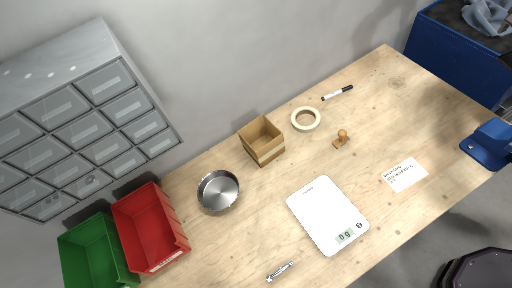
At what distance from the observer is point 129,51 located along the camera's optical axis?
66.4cm

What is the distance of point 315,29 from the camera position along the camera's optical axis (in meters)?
0.94

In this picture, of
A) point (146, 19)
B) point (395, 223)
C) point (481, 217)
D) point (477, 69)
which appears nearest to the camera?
point (146, 19)

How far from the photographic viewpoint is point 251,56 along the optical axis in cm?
87.7

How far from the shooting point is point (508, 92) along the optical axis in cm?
107.9

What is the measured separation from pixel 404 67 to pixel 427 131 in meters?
0.32

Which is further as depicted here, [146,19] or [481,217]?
[481,217]

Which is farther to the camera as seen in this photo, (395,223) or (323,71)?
(323,71)

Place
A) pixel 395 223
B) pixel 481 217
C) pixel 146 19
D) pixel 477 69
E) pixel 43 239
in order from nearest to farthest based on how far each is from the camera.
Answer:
pixel 146 19
pixel 395 223
pixel 43 239
pixel 477 69
pixel 481 217

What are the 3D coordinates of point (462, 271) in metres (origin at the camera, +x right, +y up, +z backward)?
(0.952, -0.588, -1.272)

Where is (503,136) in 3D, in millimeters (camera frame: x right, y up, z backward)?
(741, 22, -826)

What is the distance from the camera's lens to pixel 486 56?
1.04 m

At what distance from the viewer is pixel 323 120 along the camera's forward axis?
106.7 cm

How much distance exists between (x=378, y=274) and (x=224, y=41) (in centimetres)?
149.2

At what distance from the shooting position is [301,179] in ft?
3.13

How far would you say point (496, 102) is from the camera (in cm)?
110.5

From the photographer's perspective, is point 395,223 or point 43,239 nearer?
point 395,223

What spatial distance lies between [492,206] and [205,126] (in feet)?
5.76

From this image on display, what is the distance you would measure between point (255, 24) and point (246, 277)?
745mm

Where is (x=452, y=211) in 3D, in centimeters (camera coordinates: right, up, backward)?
(117.6, -40.4, -165.2)

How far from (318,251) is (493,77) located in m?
0.96

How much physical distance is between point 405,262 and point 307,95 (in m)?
1.15

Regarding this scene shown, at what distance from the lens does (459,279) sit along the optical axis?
1258mm
